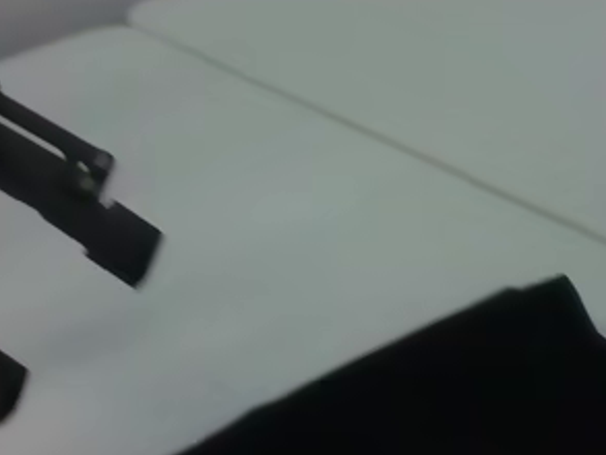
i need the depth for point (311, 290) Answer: Roughly 53.1 cm.
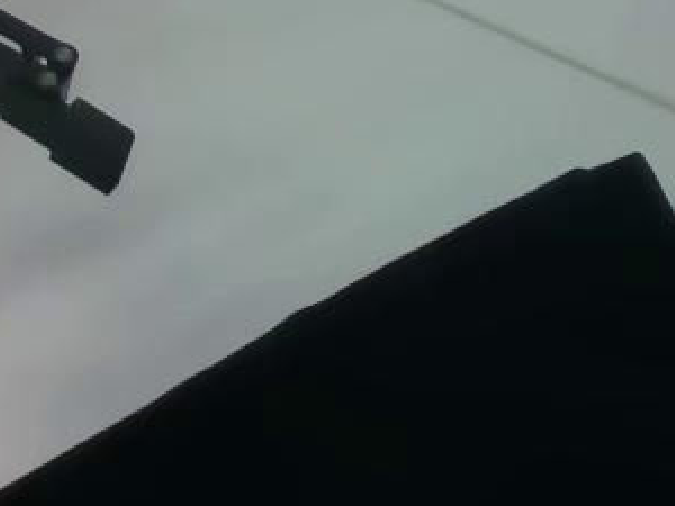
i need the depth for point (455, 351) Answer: Roughly 42.7 cm.
